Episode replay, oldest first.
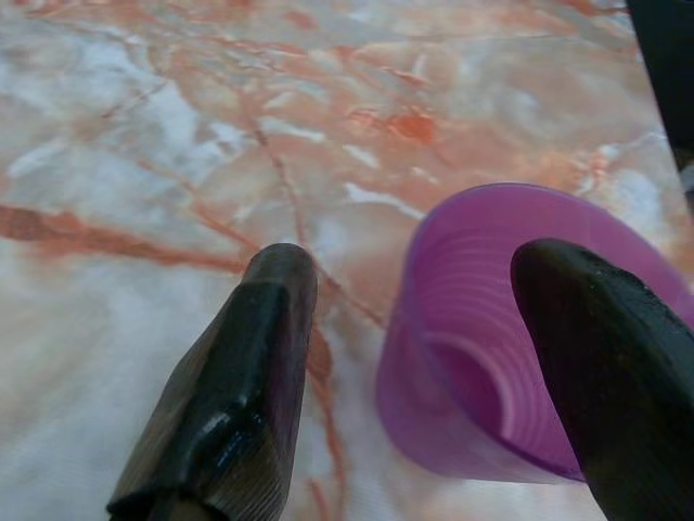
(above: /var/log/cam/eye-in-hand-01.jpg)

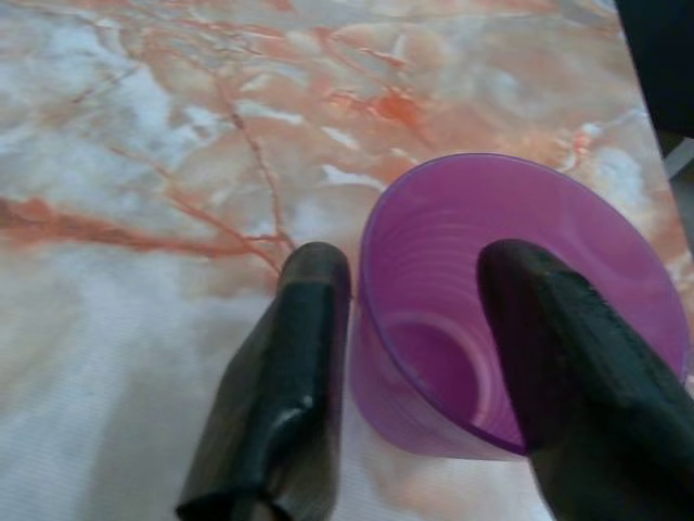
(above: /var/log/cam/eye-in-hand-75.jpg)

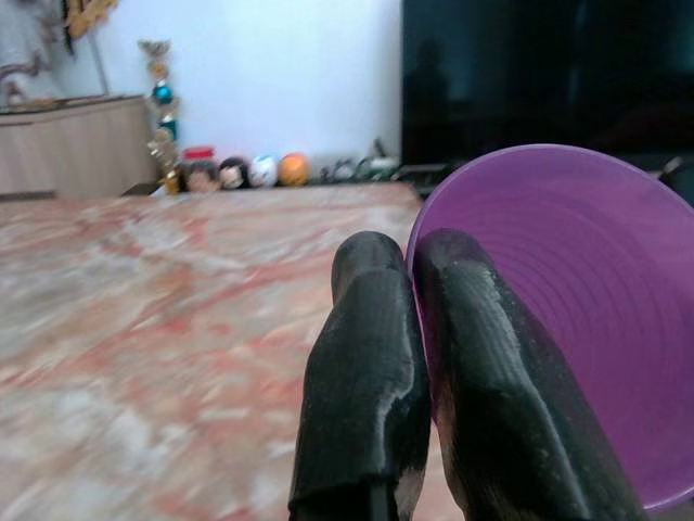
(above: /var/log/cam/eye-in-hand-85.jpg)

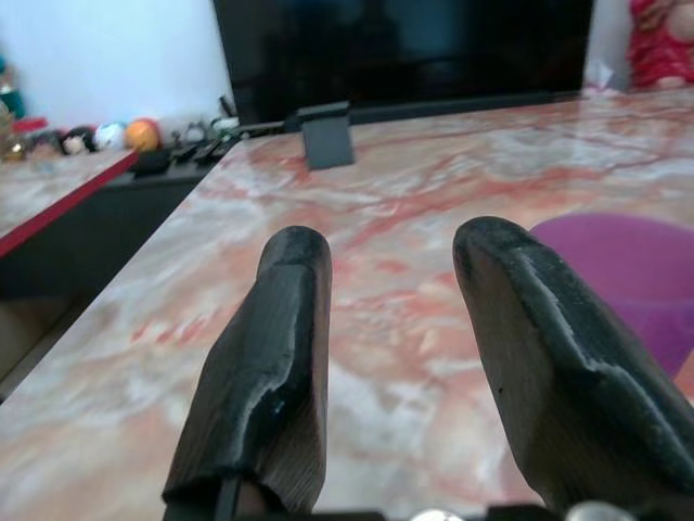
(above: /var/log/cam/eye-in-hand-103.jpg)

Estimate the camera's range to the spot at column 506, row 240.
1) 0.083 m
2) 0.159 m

1

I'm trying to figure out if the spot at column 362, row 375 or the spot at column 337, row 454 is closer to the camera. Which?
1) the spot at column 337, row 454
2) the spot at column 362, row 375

1

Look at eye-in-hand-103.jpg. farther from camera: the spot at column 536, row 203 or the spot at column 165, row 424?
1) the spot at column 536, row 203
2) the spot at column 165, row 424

1

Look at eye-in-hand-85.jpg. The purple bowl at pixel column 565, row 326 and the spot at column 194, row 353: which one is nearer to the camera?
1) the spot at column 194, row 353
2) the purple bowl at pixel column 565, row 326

2

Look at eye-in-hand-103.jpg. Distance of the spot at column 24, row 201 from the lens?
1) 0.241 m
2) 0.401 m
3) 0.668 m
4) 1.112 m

3

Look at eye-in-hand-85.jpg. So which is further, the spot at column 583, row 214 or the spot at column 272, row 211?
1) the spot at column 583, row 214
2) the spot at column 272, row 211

2

